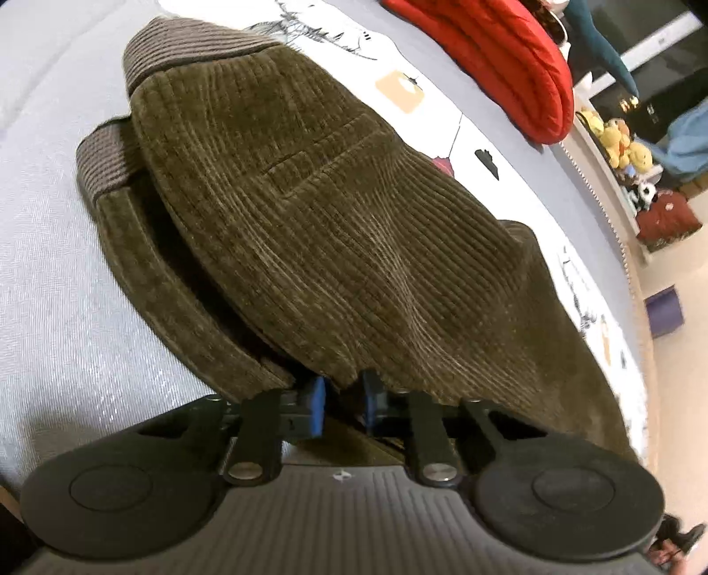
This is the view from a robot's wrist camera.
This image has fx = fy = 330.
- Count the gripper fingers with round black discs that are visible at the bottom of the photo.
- Two
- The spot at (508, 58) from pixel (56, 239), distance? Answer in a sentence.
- My estimate is 87 cm.
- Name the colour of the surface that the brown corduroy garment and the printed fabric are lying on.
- Light grey
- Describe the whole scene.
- A black and grey gripper is at the bottom of the view, up against a folded brown corduroy garment with ribbed edges. The garment lies on a grey surface, partly over a white fabric printed with small pictures. Behind it are a bright red quilted item and, further off, some plush toys and other household things.
